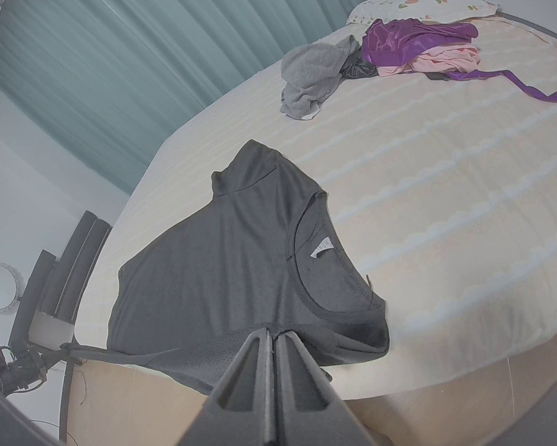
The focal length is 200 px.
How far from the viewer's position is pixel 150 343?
29.9 centimetres

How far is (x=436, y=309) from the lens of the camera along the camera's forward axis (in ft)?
0.502

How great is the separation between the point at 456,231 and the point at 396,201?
79 mm

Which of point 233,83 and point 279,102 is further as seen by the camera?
point 233,83

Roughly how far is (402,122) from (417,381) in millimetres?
357

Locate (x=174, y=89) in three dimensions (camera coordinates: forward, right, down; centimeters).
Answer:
(140.5, -85.7, -111.7)

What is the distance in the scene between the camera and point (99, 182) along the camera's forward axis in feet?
6.304

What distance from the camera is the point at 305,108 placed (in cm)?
42.7

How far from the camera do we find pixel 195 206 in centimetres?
48.8

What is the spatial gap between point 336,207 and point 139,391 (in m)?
1.317

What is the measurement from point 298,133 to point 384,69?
0.271 m

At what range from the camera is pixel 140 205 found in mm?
785

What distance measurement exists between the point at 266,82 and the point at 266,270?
896 millimetres

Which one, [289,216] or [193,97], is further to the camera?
[193,97]

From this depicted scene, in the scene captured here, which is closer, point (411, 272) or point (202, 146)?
point (411, 272)

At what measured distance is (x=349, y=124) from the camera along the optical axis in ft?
1.185

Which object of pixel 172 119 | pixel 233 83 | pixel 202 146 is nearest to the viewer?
pixel 202 146

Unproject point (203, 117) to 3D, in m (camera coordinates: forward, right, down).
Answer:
(1.076, -0.430, -0.615)

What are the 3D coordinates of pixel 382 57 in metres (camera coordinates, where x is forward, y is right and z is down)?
(0.365, 0.244, -0.379)

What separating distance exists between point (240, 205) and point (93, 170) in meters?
2.689

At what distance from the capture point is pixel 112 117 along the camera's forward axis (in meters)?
1.498

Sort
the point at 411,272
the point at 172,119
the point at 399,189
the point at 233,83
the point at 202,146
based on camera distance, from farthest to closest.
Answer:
1. the point at 172,119
2. the point at 233,83
3. the point at 202,146
4. the point at 399,189
5. the point at 411,272

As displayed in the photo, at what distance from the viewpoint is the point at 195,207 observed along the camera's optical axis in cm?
48.6
